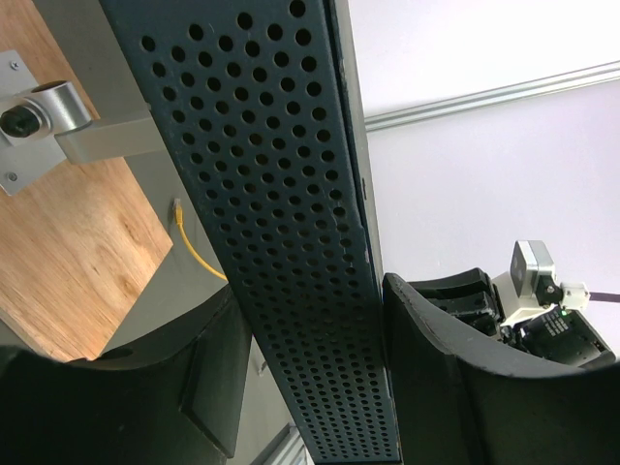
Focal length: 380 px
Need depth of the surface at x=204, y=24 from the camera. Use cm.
7.1
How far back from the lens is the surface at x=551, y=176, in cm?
87.4
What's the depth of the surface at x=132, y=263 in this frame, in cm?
44.7
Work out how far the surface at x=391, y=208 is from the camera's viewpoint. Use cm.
94.7
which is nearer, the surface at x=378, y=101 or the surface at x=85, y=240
surface at x=85, y=240
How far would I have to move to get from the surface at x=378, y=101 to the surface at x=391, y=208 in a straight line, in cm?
26.6
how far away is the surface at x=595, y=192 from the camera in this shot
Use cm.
85.2
